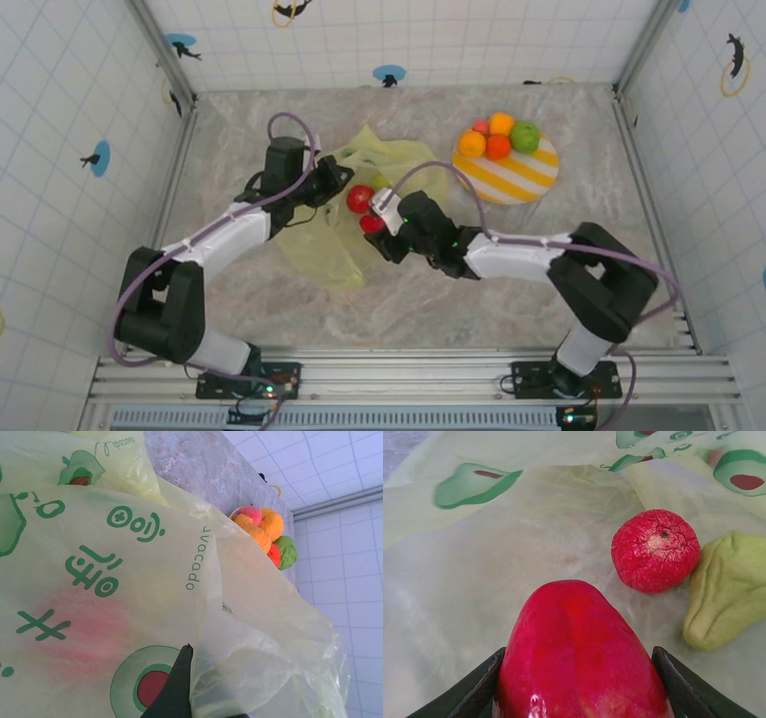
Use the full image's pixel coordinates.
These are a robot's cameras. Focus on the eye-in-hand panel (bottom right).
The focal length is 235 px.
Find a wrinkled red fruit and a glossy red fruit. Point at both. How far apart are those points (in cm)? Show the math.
Wrinkled red fruit: pixel (655, 551), depth ≈ 15.9 cm
Glossy red fruit: pixel (574, 628), depth ≈ 8.0 cm
Difference in the image plane ≈ 6.4 cm
Depth difference = 15.9 − 8.0 = 7.9 cm
Distance = √(difference in the image plane² + depth difference²) = √(6.4² + 7.9²) = 10.2 cm
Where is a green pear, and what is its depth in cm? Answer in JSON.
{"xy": [727, 589], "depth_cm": 16.3}
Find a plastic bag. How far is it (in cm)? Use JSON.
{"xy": [490, 580], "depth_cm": 21.5}
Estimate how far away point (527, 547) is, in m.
0.233
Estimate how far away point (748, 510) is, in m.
0.252
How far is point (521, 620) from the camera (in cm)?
8.9
